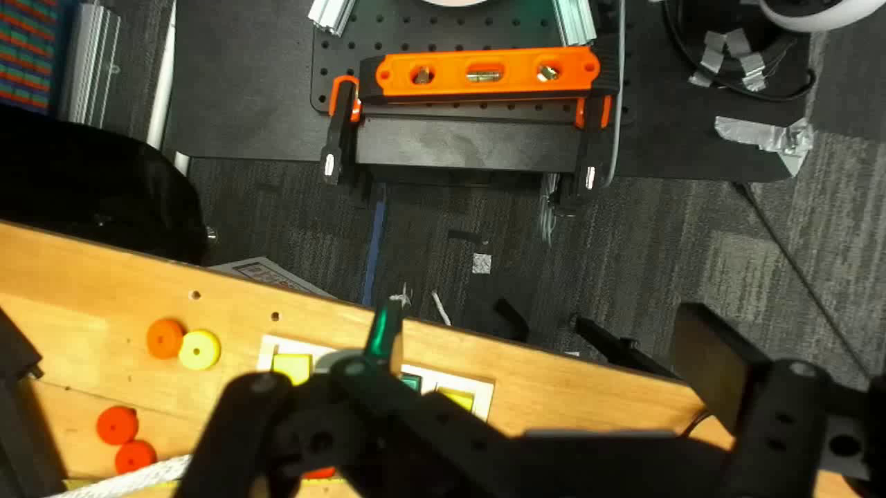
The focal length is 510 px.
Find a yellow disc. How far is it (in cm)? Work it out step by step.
Pixel: (201, 348)
Endpoints: (180, 349), (219, 349)
Apparent span = 219 - 180 = 39 px
Actual span ≈ 3.8 cm
Distance = focal length × actual span / apparent span = 510 × 3.8 / 39 = 49.7 cm
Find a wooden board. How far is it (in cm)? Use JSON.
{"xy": [87, 292], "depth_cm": 49.9}
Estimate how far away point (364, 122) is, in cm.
49.9
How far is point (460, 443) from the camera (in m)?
0.084
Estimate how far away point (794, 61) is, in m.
0.460
